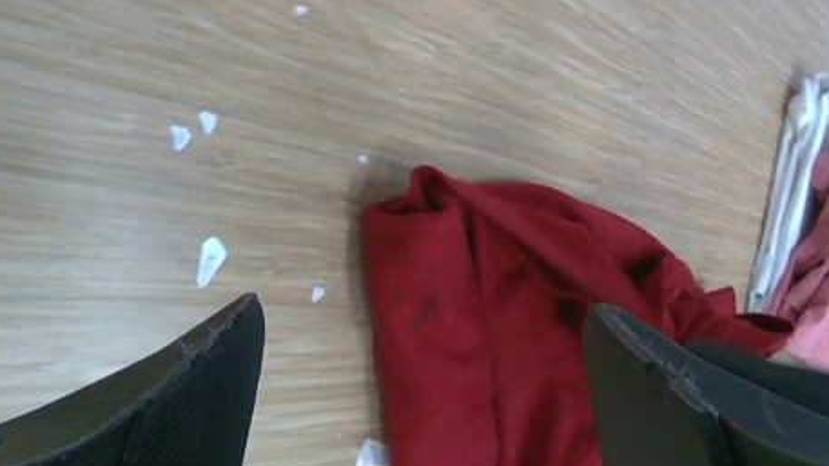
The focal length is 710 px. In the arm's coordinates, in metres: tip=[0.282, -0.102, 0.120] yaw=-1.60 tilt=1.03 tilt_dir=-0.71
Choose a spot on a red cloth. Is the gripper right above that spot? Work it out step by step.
Red cloth: pixel (488, 271)
Where the gripper would land: (179, 242)
Offset right in the image ≈ 0.117 m
Offset up in the image ≈ -0.024 m
Image right, in the arm's axes = (cos(yaw), sin(yaw)) = (cos(-1.60), sin(-1.60)) = (-0.029, -1.000)
Image up, in the arm's axes = (-sin(yaw), cos(yaw)) = (1.000, -0.029)
Move = offset right × image right + offset up × image up = 0.117 × (-0.029, -1.000) + (-0.024) × (1.000, -0.029) = (-0.027, -0.116) m
New position = tip + move = (0.282, -0.102) + (-0.027, -0.116) = (0.255, -0.218) m
Length of the move = √((-0.027)² + (-0.116)²) = 0.119 m
Lined up (within 0.02 m)? 0.119 ≥ 0.02, so no
